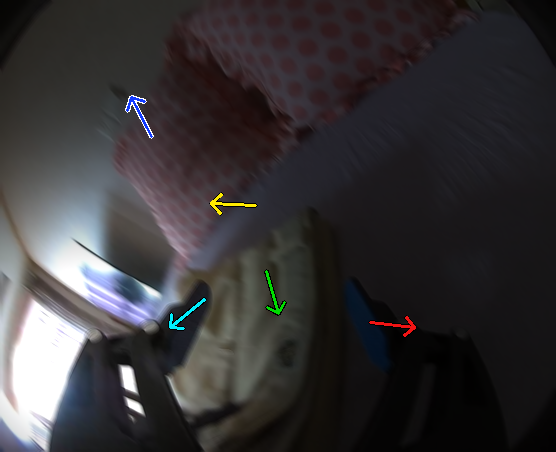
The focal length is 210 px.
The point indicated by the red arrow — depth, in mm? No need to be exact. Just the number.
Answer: 67
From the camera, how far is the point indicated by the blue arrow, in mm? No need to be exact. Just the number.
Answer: 426
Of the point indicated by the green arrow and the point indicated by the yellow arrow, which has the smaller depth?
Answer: point indicated by the green arrow
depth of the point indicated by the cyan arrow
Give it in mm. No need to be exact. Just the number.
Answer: 73
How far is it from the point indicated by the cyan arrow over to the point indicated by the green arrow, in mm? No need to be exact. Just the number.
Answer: 99
